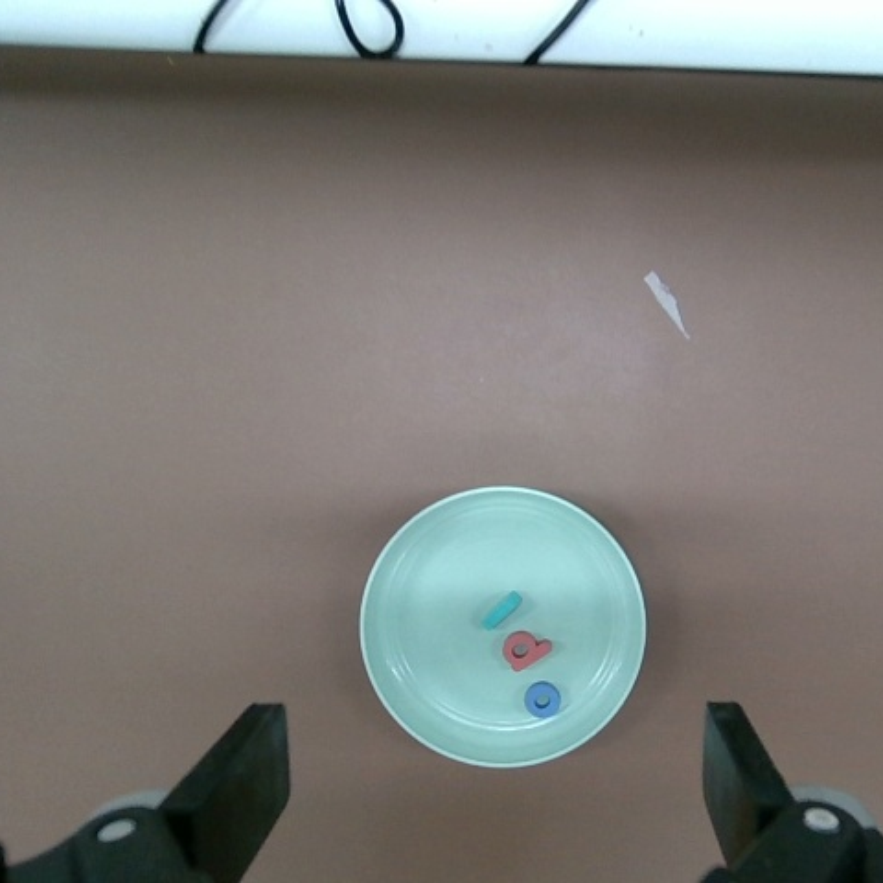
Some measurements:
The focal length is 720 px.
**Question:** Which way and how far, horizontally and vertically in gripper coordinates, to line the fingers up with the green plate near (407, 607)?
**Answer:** left 8.7 centimetres, then down 8.1 centimetres

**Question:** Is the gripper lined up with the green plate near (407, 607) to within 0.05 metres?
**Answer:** no

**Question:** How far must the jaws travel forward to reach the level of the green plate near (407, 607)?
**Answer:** 33.9 centimetres

